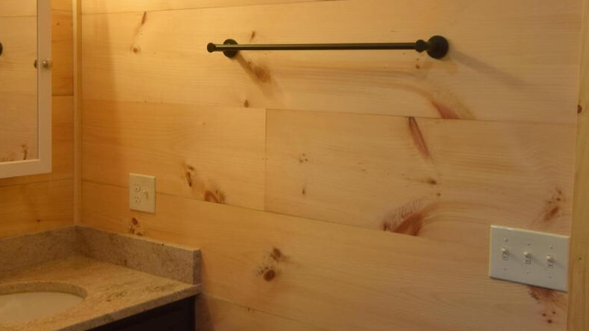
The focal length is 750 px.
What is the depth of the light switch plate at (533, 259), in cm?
156.3
